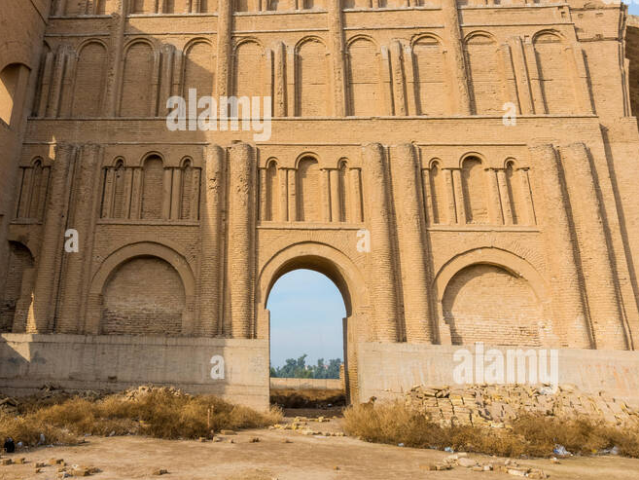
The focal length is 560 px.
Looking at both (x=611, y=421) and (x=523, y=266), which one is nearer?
(x=611, y=421)

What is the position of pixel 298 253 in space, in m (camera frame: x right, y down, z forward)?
(-0.74, 0.37, 17.71)

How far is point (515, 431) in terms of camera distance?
12349 millimetres

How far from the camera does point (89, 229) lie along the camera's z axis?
1712 cm

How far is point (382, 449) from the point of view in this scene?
37.6ft

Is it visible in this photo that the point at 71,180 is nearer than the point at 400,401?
No

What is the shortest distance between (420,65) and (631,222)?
26.1 feet

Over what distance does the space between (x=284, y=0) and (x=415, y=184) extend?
8712 millimetres

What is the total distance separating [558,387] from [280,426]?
739 centimetres

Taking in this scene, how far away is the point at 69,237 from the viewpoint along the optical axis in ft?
55.5

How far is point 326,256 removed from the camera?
17.8 metres

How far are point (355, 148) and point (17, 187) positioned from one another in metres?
11.3

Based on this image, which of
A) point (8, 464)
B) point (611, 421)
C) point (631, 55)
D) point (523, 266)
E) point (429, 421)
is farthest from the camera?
point (631, 55)

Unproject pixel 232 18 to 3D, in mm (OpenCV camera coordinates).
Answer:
(-3169, -8174, 19805)

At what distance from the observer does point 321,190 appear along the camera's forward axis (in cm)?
1834

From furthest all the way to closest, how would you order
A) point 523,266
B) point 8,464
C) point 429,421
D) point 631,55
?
point 631,55, point 523,266, point 429,421, point 8,464

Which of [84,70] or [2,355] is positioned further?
[84,70]

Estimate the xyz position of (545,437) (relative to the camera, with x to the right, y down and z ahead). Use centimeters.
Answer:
(405, 357, 1208)

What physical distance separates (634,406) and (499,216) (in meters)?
5.78

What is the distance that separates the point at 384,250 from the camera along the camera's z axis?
1760 centimetres

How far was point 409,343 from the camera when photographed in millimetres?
16991

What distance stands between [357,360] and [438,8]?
1270cm

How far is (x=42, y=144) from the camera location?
17735mm
